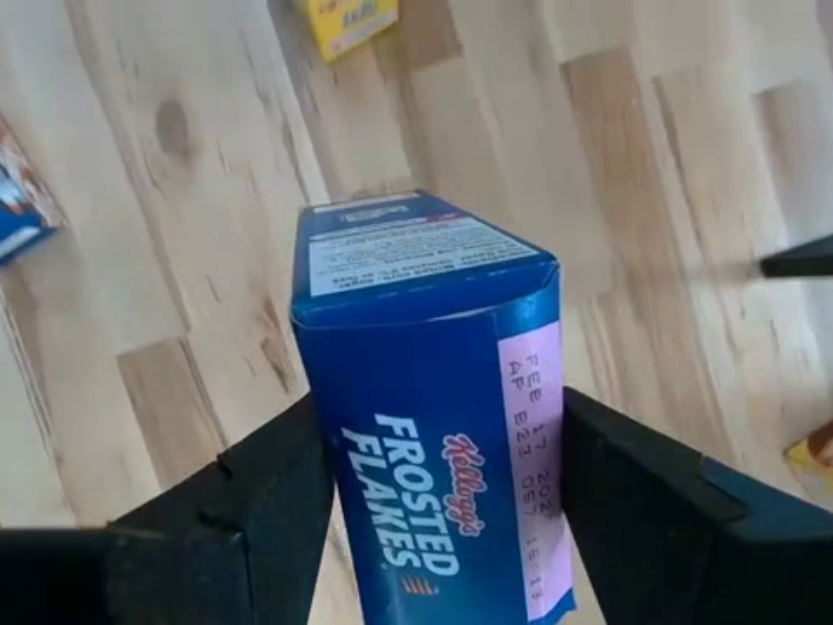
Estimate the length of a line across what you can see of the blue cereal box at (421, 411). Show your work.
Physical span ≈ 4.0 cm
Edges: (319, 416), (563, 405)
Span in pixels = √((563 - 319)² + (416 - 405)²) = 244 px
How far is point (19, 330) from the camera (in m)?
0.294
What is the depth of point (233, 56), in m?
0.286
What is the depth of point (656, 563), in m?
0.068
